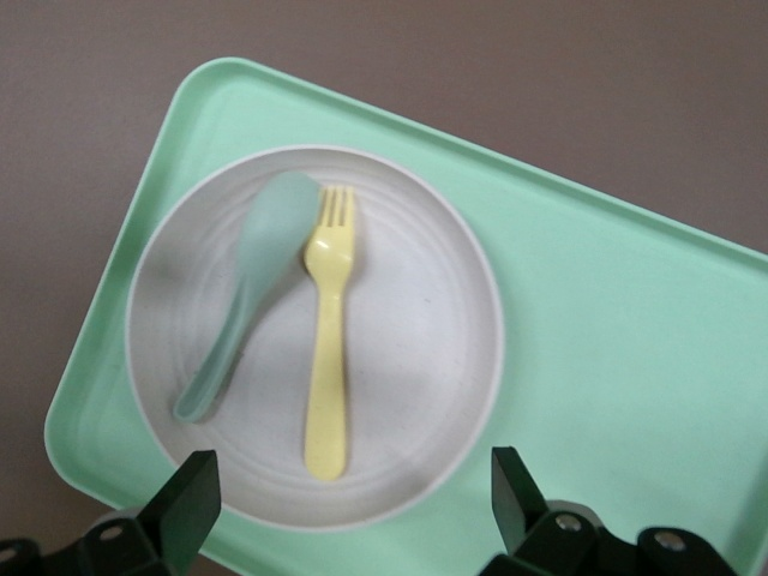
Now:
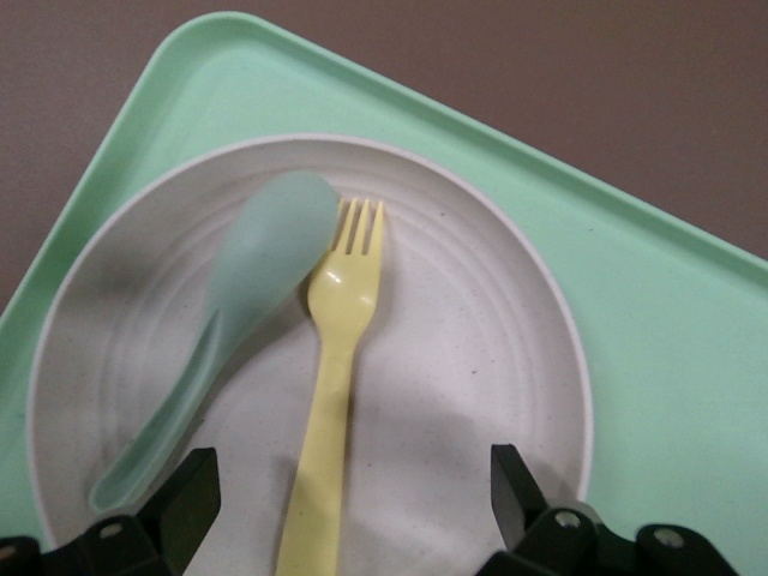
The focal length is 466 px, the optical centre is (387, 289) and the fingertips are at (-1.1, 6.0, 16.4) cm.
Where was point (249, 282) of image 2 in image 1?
[263, 253]
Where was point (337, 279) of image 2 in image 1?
[324, 245]
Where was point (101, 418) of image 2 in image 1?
[172, 359]
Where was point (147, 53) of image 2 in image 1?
[169, 94]
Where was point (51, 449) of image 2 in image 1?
[144, 380]
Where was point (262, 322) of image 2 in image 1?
[275, 281]
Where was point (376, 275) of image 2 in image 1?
[351, 239]
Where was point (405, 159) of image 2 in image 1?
[362, 156]
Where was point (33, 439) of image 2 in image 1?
[132, 373]
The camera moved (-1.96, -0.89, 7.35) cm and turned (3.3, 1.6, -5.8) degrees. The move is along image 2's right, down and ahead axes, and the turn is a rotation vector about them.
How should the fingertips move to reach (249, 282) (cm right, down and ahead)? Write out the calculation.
Match in image 1: (263, 253)
Lens distortion: small
Corrected for the turn = (263, 253) rotated by (-3.3, -1.6, 5.8) degrees = (252, 267)
Shift in y = 267 − 282 = -15 px
Pixels from centre = 267 − 289 = -22 px
Depth = (focal length × move down − pixels from centre × move ahead) / shift = (466 × (-0.89) − (-22) × 7.35) / (-15) = (-414.74 − (-161.7)) / (-15) = -253.04 / (-15) = 16.9 cm
Right of the camera = (x − centre x) × depth / focal length = (249 − 387) × 16.9 / 466 = -5.0 cm
Down from the camera = (y − centre y) × depth / focal length = (282 − 289) × 16.9 / 466 = -0.3 cm
Offset = (right, down, depth) − fingertips = (-5.0, -0.3, 16.9) − (-1.1, 6.0, 16.4) = (-3.9, -6.3, 0.5) cm
Between the fingers? no
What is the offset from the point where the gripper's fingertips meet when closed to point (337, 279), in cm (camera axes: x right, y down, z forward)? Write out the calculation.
Match in image 1: (324, 245)
Lens distortion: small
Corrected for the turn = (324, 245) rotated by (-3.3, -1.6, 5.8) degrees = (314, 265)
Shift in x = 314 − 337 = -23 px
Pixels from centre = 314 − 387 = -73 px
Depth = (focal length × move right − pixels from centre × move ahead) / shift = (466 × (-1.96) − (-73) × 7.35) / (-23) = (-913.36 − (-536.55)) / (-23) = -376.81 / (-23) = 16.4 cm
Right of the camera = (x − centre x) × depth / focal length = (337 − 387) × 16.4 / 466 = -1.8 cm
Down from the camera = (y − centre y) × depth / focal length = (279 − 289) × 16.4 / 466 = -0.4 cm
Offset = (right, down, depth) − fingertips = (-1.8, -0.4, 16.4) − (-1.1, 6.0, 16.4) = (-0.7, -6.4, 0.0) cm
Between the fingers? no
